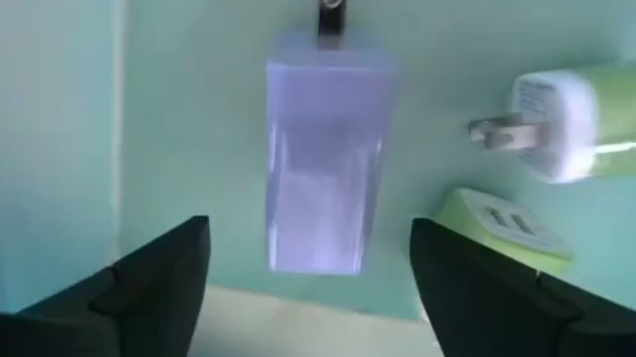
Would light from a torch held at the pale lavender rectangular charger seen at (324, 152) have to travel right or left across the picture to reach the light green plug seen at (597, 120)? Right
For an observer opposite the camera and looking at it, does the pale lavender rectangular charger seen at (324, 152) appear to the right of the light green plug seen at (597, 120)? Yes
